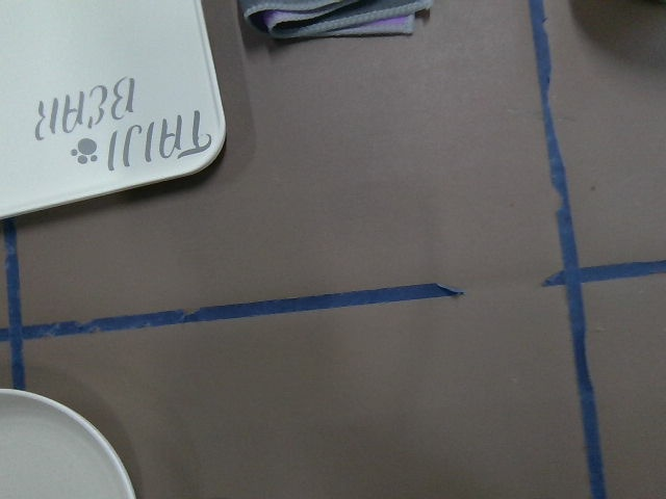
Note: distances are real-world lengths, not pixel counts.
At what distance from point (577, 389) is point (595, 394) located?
0.012m

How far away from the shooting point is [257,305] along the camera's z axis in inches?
13.39

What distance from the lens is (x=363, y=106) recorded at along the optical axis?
34.4 centimetres

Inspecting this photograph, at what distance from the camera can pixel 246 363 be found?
33.8 centimetres

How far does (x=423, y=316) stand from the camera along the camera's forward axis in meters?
0.330

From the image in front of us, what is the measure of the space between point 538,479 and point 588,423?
5.0 cm

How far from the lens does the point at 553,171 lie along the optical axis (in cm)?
33.1

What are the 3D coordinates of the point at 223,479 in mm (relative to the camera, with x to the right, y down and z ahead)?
(-77, 161, 333)

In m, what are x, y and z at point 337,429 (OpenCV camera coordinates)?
(0.002, 0.125, 0.330)

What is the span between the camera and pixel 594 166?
329 millimetres

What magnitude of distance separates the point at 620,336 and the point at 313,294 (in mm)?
208

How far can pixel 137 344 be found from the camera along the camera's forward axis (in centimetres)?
34.5

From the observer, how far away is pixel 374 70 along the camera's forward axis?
346mm

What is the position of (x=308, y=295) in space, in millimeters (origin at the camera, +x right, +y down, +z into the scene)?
(-18, 34, 338)

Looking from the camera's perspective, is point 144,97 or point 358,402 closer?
point 358,402

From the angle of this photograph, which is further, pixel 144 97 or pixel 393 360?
pixel 144 97

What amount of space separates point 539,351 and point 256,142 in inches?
9.61

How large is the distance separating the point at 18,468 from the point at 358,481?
0.243m

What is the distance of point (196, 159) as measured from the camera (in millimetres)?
345

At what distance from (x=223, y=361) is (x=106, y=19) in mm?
272
